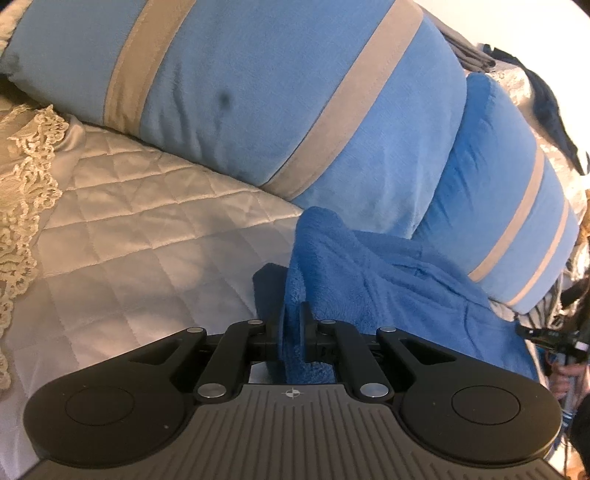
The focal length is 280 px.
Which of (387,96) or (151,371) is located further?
(387,96)

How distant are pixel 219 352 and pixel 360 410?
46mm

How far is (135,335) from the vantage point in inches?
5.50

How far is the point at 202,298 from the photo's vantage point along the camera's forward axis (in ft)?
0.600

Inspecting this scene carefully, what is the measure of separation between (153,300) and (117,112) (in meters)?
0.178

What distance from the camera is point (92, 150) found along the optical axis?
0.190m

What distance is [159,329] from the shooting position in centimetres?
15.1

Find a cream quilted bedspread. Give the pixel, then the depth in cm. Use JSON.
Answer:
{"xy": [147, 236], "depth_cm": 18.7}

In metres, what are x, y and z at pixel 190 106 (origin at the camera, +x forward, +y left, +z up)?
(0.204, 0.095, 0.125)

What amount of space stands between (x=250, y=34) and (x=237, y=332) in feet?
0.727

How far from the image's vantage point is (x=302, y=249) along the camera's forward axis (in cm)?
17.4

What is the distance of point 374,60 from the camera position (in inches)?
8.21

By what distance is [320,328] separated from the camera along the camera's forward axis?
0.106m

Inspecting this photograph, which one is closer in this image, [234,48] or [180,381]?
[180,381]

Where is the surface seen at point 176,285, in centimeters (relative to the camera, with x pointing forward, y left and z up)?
(17.8, 8.5, -2.7)

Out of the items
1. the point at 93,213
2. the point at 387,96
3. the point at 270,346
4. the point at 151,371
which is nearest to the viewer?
the point at 151,371

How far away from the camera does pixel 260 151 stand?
0.823ft

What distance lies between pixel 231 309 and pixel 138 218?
10.5 cm
